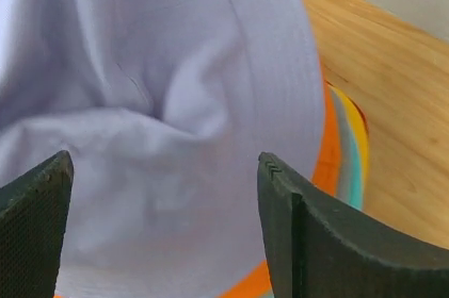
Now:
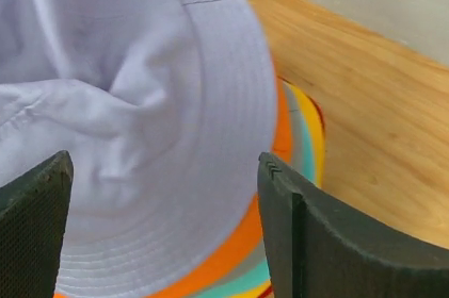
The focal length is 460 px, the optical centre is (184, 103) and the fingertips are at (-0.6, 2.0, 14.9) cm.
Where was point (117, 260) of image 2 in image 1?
[159, 282]
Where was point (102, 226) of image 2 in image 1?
[151, 252]
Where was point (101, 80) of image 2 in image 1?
[150, 102]
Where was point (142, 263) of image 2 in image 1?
[184, 283]
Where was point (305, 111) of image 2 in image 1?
[351, 118]
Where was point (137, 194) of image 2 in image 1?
[189, 223]
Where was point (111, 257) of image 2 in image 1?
[153, 279]
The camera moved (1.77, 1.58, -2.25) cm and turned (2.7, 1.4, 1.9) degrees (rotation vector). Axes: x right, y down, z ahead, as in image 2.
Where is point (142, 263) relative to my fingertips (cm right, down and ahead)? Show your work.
In image 1: (184, 283)
Lens distortion: small
Corrected for the turn = (184, 283) rotated by (-2.7, -1.4, -1.9) degrees = (179, 309)
Shift in y = 309 - 263 = 46 px
Pixels from centre = 309 - 103 = 206 px
Depth = (focal length * move down - pixels from centre * move ahead) / shift = (460 * 1.58 - 206 * (-2.25)) / 46 = (726.8 - (-463.5)) / 46 = 1190.3 / 46 = 25.9 cm
Right of the camera = (x - centre x) * depth / focal length = (142 - 184) * 25.9 / 460 = -2.4 cm
Down from the camera = (y - centre y) * depth / focal length = (263 - 103) * 25.9 / 460 = 9.0 cm
Offset = (right, down, depth) - fingertips = (-2.4, 9.0, 25.9) - (-0.6, 2.0, 14.9) = (-1.8, 7.0, 11.0) cm
If I closed now, would that point be between the fingertips? no
